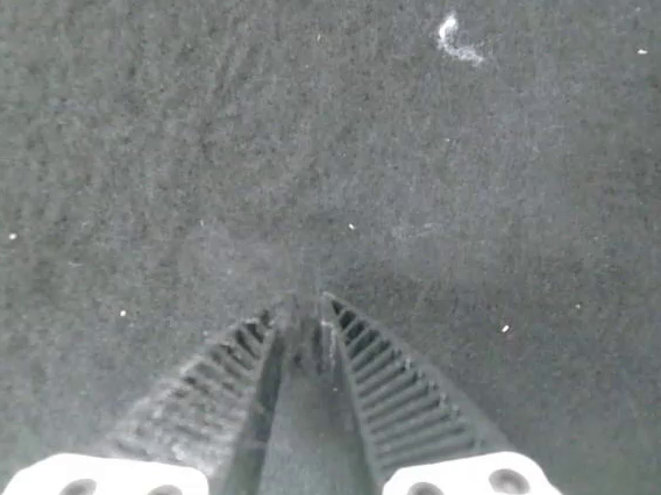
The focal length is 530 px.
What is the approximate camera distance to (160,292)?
139 millimetres

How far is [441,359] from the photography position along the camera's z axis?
0.446 feet

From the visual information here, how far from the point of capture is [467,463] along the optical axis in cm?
7.7

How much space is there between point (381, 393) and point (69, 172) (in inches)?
3.97

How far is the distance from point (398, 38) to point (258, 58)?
0.123 feet

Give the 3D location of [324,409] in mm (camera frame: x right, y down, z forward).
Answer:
(-2, 40, 131)

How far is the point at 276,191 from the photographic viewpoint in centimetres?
13.8

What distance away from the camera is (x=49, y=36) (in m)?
0.142

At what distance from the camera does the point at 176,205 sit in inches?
5.47

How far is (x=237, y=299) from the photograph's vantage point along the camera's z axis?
0.138 m

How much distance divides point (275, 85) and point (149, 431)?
3.62 inches

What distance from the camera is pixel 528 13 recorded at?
0.454 ft

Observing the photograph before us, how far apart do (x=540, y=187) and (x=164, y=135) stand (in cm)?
9.9

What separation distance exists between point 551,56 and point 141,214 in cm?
11.6

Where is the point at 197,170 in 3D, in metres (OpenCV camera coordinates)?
(-0.035, -0.020, 0.139)

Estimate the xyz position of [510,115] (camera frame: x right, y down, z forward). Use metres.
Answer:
(0.047, -0.035, 0.137)

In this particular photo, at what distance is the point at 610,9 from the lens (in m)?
0.138

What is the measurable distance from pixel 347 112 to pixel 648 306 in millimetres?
92
